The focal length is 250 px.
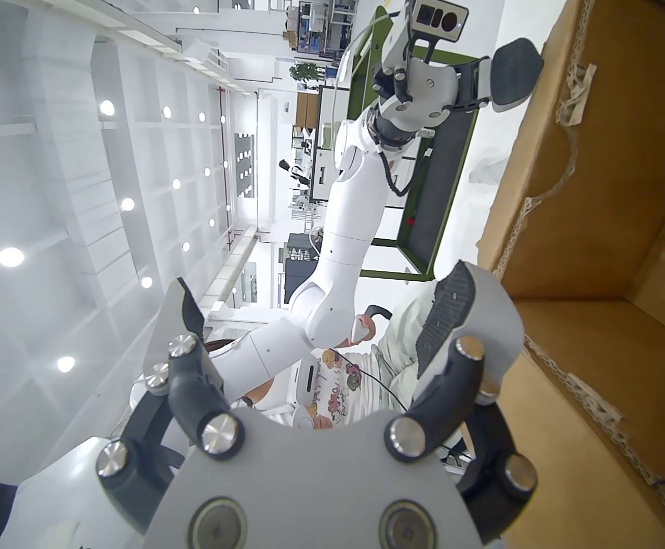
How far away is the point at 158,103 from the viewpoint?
4801 mm

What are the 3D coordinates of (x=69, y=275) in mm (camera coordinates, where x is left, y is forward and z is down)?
(4029, 3748, 166)

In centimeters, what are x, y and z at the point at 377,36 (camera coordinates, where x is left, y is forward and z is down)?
(-13.2, 55.4, -54.3)

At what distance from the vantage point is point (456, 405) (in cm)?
6.1

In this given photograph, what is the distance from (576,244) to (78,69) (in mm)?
5976

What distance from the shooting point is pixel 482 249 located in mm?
204

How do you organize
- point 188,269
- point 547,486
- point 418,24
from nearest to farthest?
point 547,486
point 418,24
point 188,269

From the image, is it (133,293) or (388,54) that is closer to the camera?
(388,54)

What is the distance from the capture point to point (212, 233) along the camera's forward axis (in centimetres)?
692.9

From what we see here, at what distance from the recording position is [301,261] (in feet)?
18.86

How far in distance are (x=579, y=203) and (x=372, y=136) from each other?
0.23m

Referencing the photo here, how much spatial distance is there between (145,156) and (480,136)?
6.04 metres

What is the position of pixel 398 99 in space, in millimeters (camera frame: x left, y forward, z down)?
(-74, 236, -163)

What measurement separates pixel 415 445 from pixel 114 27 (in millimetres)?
6381

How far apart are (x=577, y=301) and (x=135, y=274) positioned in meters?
6.13

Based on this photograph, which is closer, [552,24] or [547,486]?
[547,486]

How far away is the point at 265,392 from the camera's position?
77.5 cm

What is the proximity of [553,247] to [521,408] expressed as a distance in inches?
4.89

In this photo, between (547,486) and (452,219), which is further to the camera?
(452,219)

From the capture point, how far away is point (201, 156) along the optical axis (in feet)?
20.54

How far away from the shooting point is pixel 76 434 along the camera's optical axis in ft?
11.07

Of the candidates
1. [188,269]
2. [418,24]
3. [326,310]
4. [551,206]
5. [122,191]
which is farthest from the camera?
[188,269]

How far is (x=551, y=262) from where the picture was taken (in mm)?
190
